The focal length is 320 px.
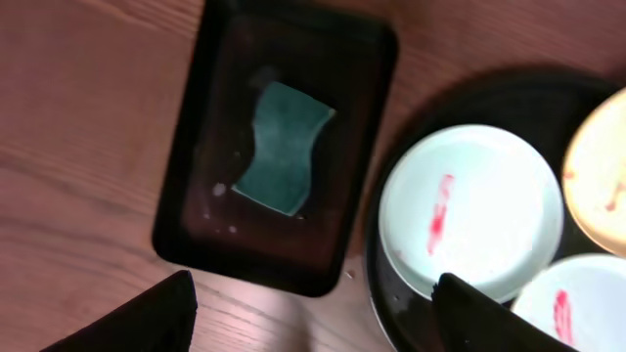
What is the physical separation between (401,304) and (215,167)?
9.75 inches

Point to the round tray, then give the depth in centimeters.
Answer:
[392,294], 34.0 centimeters

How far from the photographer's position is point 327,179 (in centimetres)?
33.7

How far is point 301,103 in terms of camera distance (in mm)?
302

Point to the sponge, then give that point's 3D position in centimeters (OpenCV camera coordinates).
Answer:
(284, 147), at (-3.1, -2.9, 30.9)

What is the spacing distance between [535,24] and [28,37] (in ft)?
1.749

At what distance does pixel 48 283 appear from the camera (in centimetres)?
34.5

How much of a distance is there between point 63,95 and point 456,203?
433 mm

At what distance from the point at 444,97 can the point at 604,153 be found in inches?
6.66

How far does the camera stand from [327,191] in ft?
1.109

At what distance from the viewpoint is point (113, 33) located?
0.331m

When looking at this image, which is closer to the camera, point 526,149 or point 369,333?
point 526,149

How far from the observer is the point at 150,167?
33.8 centimetres

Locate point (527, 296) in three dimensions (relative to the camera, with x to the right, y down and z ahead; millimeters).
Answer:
(221, 125, 328)

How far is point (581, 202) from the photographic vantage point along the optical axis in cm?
32.9

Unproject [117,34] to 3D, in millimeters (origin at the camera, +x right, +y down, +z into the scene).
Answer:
(-209, -150, 331)

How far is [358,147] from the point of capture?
1.100ft
